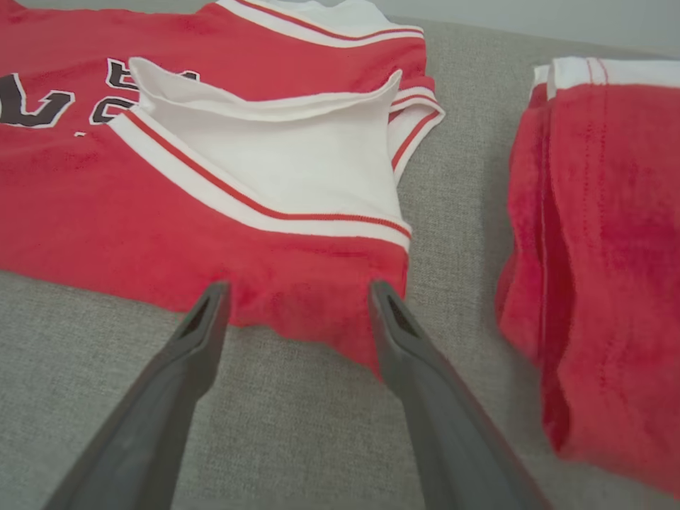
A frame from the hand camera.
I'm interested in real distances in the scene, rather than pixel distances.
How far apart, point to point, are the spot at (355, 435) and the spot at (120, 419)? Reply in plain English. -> Roughly 8.7 cm in a straight line.
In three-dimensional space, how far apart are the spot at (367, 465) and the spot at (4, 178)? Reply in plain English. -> About 20.4 cm apart.
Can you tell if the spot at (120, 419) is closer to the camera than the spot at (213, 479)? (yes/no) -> Yes
